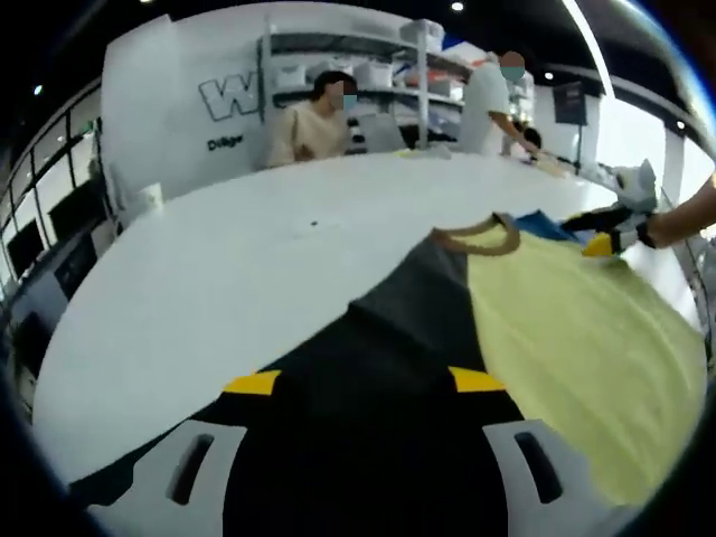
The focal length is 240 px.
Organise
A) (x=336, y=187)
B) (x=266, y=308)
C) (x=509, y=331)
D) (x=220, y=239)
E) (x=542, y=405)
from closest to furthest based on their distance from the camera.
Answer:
(x=542, y=405) < (x=509, y=331) < (x=266, y=308) < (x=220, y=239) < (x=336, y=187)

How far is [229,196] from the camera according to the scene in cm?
49.3

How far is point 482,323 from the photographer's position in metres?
0.150

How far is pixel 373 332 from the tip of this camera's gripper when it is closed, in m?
0.032

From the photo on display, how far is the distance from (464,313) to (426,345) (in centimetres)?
4.1

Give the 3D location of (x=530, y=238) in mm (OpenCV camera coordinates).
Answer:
(219, -41, 255)

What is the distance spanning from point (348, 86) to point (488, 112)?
85.7 cm

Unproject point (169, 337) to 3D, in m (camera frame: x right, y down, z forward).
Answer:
(-0.162, 0.056, 0.144)

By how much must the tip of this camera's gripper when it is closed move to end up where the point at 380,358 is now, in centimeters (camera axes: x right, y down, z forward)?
(1.3, 0.3, 1.2)

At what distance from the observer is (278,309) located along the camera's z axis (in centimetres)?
17.6

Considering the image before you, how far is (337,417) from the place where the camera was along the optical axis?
0.099 metres

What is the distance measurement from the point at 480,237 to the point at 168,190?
8.144ft

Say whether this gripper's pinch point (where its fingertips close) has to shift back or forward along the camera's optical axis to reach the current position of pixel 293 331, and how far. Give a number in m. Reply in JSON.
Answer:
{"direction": "forward", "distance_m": 0.032}

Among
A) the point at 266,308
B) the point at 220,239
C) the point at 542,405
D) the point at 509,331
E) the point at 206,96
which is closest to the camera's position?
the point at 542,405

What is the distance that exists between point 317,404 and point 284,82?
209.2cm

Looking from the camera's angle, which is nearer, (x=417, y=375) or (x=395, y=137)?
(x=417, y=375)

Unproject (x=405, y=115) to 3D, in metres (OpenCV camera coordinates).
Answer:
(0.512, -1.892, 2.458)

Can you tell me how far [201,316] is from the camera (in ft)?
0.547

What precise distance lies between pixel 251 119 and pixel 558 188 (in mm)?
2476

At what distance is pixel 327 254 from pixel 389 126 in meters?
1.820

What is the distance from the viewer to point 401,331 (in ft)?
0.499

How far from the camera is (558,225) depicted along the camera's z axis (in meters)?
0.298

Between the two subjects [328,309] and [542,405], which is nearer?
[542,405]

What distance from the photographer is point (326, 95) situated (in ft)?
3.411

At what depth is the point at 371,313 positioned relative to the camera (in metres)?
0.166

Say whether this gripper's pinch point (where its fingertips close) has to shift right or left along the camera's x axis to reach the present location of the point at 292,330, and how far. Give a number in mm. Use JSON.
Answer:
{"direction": "left", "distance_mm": 47}

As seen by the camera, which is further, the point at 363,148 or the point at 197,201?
the point at 363,148
